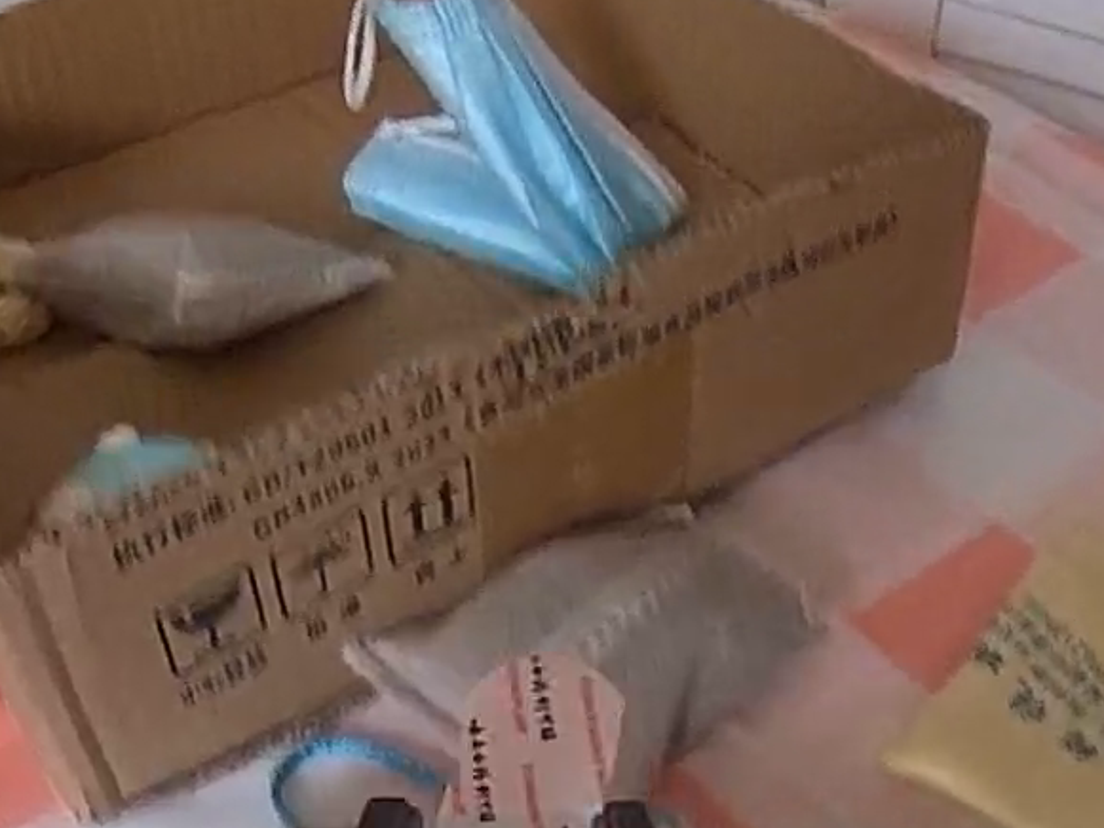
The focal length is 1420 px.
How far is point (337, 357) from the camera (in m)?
0.358
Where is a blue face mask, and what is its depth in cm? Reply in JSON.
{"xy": [531, 179], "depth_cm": 35.2}
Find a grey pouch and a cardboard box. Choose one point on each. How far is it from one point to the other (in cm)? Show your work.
Grey pouch: at (151, 282), depth ≈ 34.7 cm
Cardboard box: at (447, 418), depth ≈ 26.6 cm
Gap in the image plane ≈ 8.8 cm
Depth gap = 34.7 − 26.6 = 8.1 cm
Distance = √(gap in the image plane² + depth gap²) = √(8.8² + 8.1²) = 12.0 cm
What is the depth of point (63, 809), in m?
0.281
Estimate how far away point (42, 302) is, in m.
0.366
